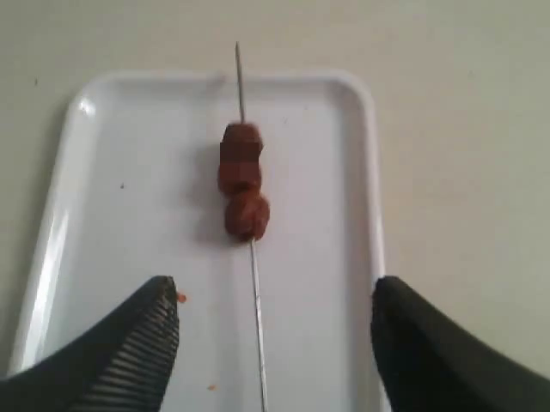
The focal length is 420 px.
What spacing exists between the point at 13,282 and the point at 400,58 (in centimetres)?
27.2

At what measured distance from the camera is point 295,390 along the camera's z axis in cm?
21.5

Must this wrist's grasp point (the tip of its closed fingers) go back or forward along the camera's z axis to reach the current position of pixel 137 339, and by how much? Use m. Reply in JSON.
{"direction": "back", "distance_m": 0.032}

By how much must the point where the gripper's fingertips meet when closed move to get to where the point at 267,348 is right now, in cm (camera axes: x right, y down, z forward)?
(-0.5, 4.9, 10.2)

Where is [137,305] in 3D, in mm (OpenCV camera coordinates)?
(-31, 26, 96)

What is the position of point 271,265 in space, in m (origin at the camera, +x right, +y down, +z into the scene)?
(-0.001, 0.043, 0.238)

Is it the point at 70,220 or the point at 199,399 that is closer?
the point at 199,399

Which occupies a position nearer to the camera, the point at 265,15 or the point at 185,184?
the point at 185,184

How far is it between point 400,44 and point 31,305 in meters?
0.27

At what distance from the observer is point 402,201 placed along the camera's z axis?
247mm

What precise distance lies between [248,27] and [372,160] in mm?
132

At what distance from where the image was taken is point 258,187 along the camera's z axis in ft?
0.78

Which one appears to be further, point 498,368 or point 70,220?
point 70,220

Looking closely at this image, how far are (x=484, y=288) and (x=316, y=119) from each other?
0.14 metres

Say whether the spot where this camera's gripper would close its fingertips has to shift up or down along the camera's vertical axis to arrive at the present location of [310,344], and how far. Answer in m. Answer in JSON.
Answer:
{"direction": "down", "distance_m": 0.047}

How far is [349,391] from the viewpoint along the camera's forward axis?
0.702 feet

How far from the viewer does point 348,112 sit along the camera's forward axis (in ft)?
0.87

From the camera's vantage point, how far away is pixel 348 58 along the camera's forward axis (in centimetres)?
28.4

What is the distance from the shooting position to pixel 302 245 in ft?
0.79

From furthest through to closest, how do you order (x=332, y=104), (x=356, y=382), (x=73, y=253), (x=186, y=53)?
(x=186, y=53), (x=332, y=104), (x=73, y=253), (x=356, y=382)

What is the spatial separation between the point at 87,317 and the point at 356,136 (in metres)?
0.18

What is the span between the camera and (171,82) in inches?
10.97

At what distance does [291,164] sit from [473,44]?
0.485 ft

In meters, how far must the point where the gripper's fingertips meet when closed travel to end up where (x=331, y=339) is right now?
0.12

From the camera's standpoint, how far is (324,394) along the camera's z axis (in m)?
0.21

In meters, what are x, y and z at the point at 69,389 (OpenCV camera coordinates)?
(-0.031, 0.031, 0.066)

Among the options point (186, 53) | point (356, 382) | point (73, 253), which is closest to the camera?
point (356, 382)
